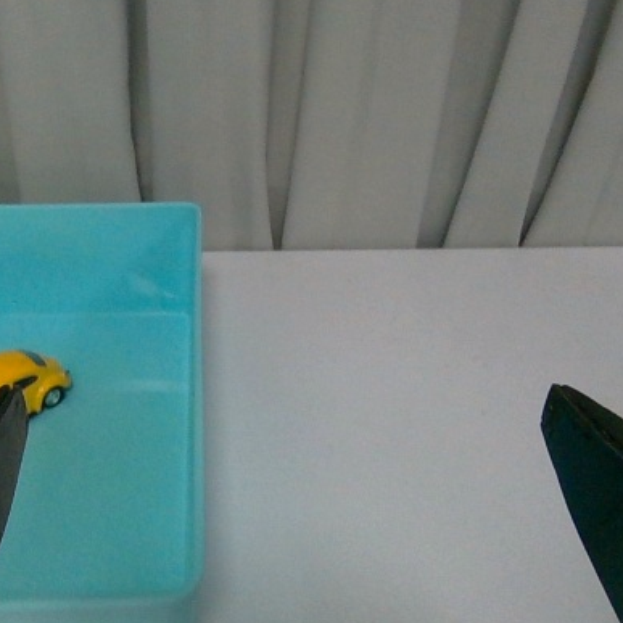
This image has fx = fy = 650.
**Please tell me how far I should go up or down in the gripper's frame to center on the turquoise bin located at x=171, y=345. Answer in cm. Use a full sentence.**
The gripper's vertical error to the turquoise bin located at x=171, y=345, expressed in its own frame, is 24.0 cm down.

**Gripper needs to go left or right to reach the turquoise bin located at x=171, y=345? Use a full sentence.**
To bring the tool in line with the turquoise bin located at x=171, y=345, nudge it left.

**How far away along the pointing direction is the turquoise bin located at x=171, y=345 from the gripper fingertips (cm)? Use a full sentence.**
The gripper's remaining advance to be level with the turquoise bin located at x=171, y=345 is 32.0 cm.

